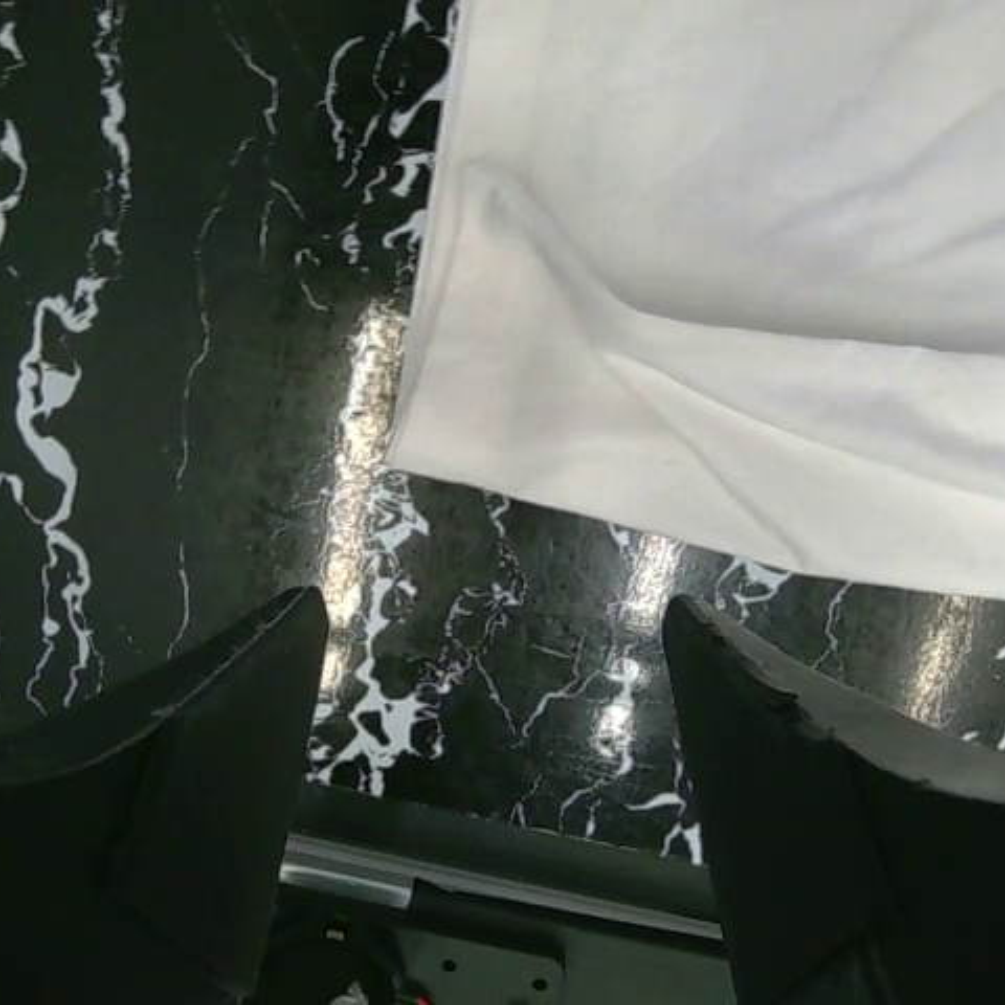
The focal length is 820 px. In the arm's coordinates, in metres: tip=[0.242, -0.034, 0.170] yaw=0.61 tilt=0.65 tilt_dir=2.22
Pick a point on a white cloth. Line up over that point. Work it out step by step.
White cloth: pixel (798, 281)
Spot straight below the gripper: (512, 469)
Gap right in the image ≈ 0.100 m
Gap up in the image ≈ 0.069 m
Image right, in the arm's axes = (cos(yaw), sin(yaw)) = (cos(0.61), sin(0.61)) = (0.820, 0.573)
Image up, in the arm's axes = (-sin(yaw), cos(yaw)) = (-0.573, 0.820)
Move = gap right · image right + gap up · image up = 0.100 · (0.820, 0.573) + 0.069 · (-0.573, 0.820) = (0.042, 0.114) m
Goal = tip + move = (0.242, -0.034) + (0.042, 0.114) = (0.284, 0.080) m
Length of the move = √(0.042² + 0.114²) = 0.121 m
Lined up to begin with (within 0.02 m)? 0.121 ≥ 0.02, so no
